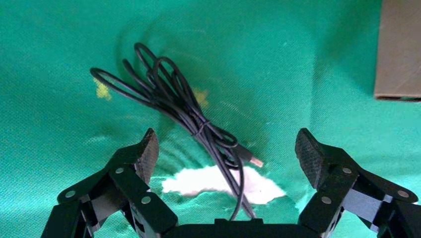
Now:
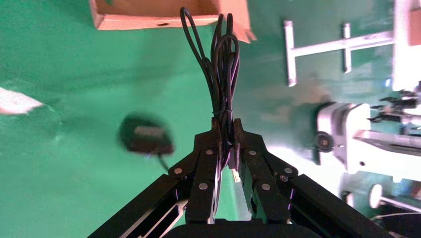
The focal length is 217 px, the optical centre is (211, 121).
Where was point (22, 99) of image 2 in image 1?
[269, 188]
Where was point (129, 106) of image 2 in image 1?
hidden
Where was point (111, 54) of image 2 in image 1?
[381, 136]
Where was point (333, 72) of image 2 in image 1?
out of view
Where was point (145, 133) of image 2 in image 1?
out of view
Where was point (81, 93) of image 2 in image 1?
hidden
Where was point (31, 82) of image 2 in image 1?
[285, 167]
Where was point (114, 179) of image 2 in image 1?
out of view
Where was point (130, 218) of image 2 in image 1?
on the gripper
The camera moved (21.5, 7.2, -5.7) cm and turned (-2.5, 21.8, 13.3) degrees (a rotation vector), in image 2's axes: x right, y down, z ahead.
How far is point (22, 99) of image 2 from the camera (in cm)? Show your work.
In image 1: (269, 188)
Lens distortion: small
Without the rotation = (269, 188) rotated by (2.5, -21.8, -13.3) degrees = (198, 170)
Parallax in x = 198 − 22 = 176 px
Pixels from centre = 198 − 211 = -13 px
Depth = (focal length × move right − pixels from centre × move ahead) / parallax = (217 × 21.5 − (-13) × (-5.7)) / 176 = (4665.5 − 74.1) / 176 = 4591.4 / 176 = 26.1 cm
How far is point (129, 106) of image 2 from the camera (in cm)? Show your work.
In image 1: hidden, so can't triangulate
Depth by eye ≈ 32.6 cm
